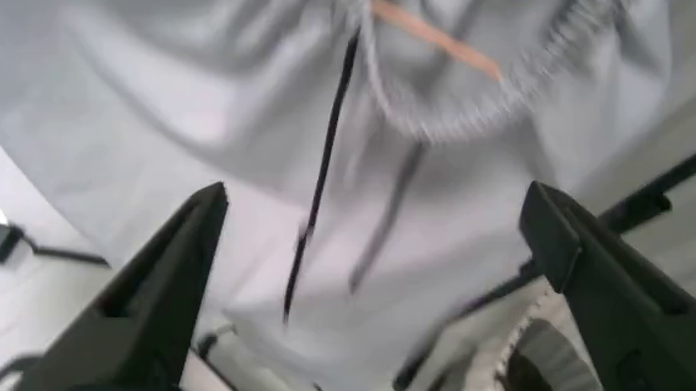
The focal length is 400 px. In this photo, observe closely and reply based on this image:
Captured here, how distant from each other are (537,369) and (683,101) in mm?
686

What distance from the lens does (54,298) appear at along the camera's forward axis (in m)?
0.961

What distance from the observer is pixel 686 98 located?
0.855 m

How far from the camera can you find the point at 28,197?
107.1 centimetres

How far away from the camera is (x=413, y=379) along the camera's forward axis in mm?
1027

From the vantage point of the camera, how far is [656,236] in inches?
44.54

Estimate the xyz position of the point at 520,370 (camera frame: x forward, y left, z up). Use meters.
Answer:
(0.948, -0.419, -0.425)

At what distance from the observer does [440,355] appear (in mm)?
1081

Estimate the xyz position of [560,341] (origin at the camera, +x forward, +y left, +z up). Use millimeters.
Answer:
(860, -466, -321)

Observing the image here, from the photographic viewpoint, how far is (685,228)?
1.056 metres

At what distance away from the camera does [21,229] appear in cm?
102.7

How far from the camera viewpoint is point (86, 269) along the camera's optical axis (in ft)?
3.318

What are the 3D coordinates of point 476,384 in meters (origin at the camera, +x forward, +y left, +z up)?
(0.694, -0.228, -0.336)
